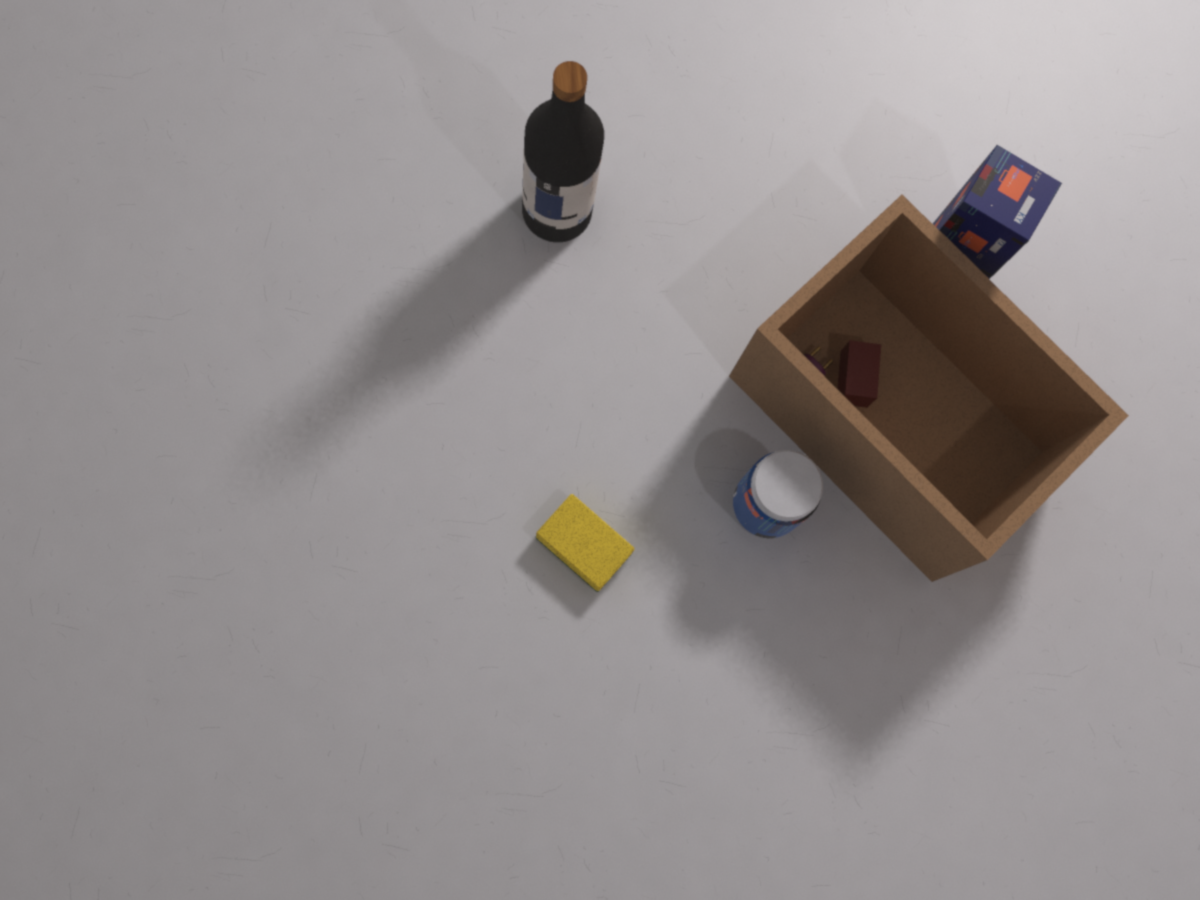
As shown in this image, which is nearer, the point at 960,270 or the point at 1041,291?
the point at 960,270

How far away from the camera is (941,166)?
5.032ft

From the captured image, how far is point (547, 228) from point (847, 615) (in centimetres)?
50.7

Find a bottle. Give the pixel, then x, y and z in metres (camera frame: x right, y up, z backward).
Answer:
(562, 159), at (-0.035, 0.270, -1.291)

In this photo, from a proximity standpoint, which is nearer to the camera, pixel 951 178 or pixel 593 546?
pixel 593 546

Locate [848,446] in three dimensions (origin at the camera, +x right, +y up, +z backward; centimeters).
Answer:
(24.0, 0.3, -133.7)

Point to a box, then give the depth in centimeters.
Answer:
(997, 210), 128.5 centimeters

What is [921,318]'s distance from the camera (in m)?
1.464

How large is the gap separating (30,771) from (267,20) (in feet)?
2.693

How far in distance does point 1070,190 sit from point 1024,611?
474 mm

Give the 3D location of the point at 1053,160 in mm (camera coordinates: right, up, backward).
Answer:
(505, 322, -1545)

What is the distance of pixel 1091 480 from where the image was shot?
57.83 inches

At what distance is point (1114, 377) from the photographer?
149.5 centimetres

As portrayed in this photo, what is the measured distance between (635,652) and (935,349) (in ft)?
1.501

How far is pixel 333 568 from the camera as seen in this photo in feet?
4.578

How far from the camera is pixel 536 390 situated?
144.9 centimetres

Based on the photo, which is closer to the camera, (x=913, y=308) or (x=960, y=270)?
(x=960, y=270)

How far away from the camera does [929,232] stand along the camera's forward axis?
4.372ft

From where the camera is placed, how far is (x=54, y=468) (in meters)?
1.398
